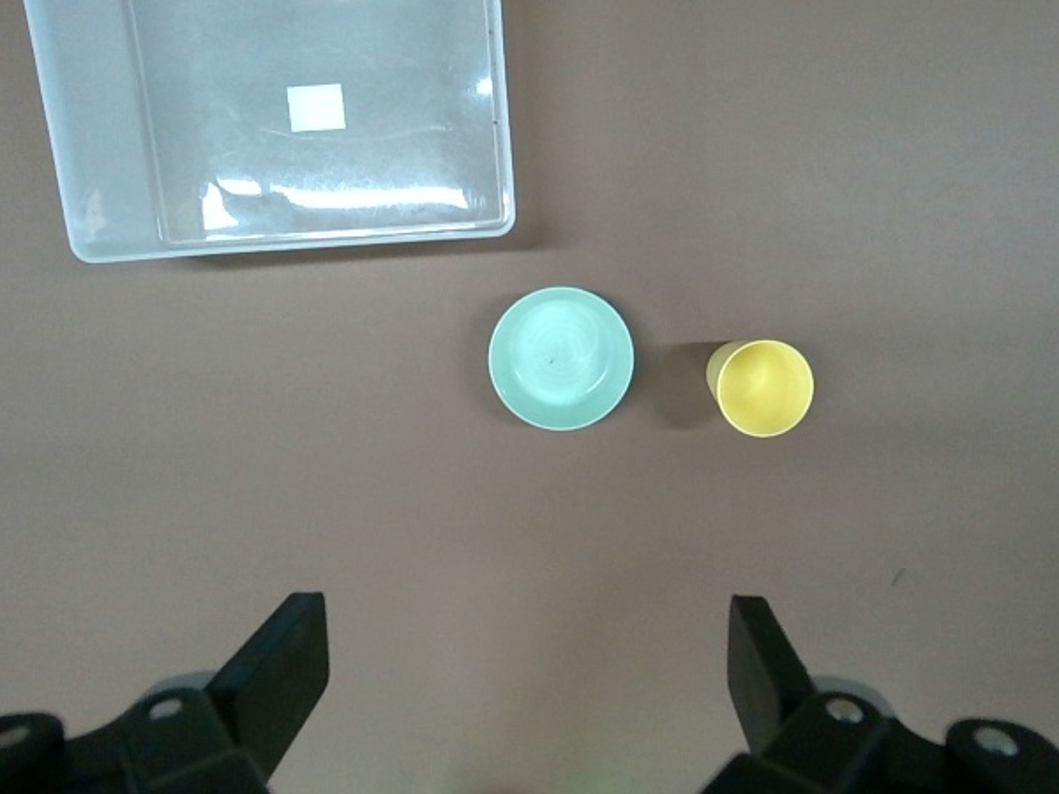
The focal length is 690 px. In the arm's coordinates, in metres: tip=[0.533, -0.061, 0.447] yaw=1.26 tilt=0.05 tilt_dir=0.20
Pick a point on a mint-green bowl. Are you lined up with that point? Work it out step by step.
Mint-green bowl: pixel (562, 353)
Spot straight below the gripper: (547, 382)
Offset right in the image ≈ 0.014 m
Offset up in the image ≈ 0.026 m
Image right, in the arm's axes = (cos(yaw), sin(yaw)) = (cos(1.26), sin(1.26)) = (0.306, 0.952)
Image up, in the arm's axes = (-sin(yaw), cos(yaw)) = (-0.952, 0.306)
Move = offset right × image right + offset up × image up = 0.014 × (0.306, 0.952) + 0.026 × (-0.952, 0.306) = (-0.020, 0.021) m
Target = tip + move = (0.533, -0.061) + (-0.020, 0.021) = (0.513, -0.040) m
Distance to move = √((-0.020)² + 0.021²) = 0.029 m
Lined up (within 0.02 m)? 0.029 ≥ 0.02, so no
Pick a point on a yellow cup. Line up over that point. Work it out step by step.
Yellow cup: pixel (759, 380)
Spot straight below the gripper: (547, 382)
Offset right in the image ≈ 0.177 m
Offset up in the image ≈ 0.005 m
Image right, in the arm's axes = (cos(yaw), sin(yaw)) = (cos(1.26), sin(1.26)) = (0.306, 0.952)
Image up, in the arm's axes = (-sin(yaw), cos(yaw)) = (-0.952, 0.306)
Move = offset right × image right + offset up × image up = 0.177 × (0.306, 0.952) + 0.005 × (-0.952, 0.306) = (0.049, 0.170) m
Target = tip + move = (0.533, -0.061) + (0.049, 0.170) = (0.582, 0.109) m
Distance to move = √(0.049² + 0.170²) = 0.177 m
Lined up to begin with (within 0.02 m)? 0.177 ≥ 0.02, so no
